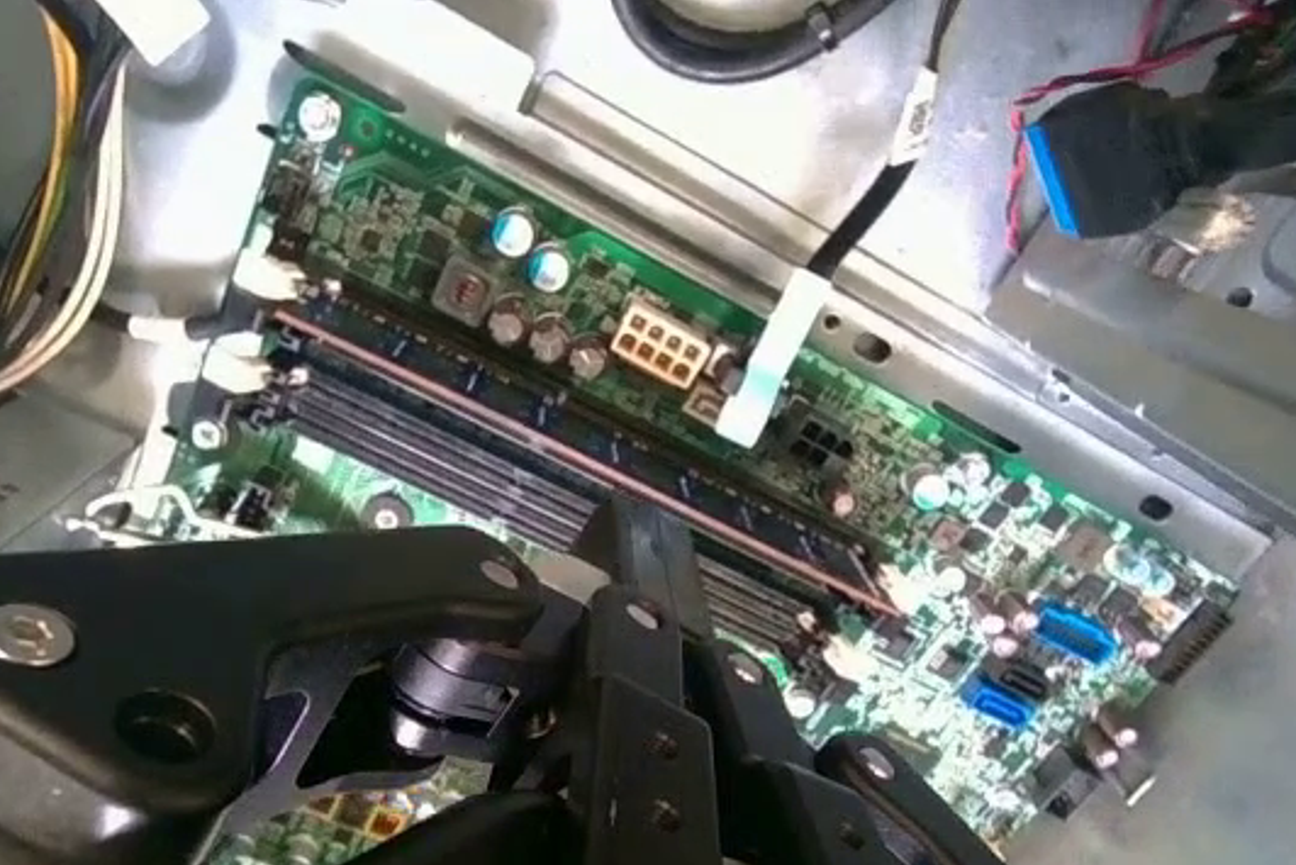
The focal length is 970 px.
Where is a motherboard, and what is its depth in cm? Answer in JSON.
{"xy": [481, 361], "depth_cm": 19.7}
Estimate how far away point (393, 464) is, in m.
0.21
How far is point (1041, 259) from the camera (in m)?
0.20
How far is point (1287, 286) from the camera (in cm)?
13.2
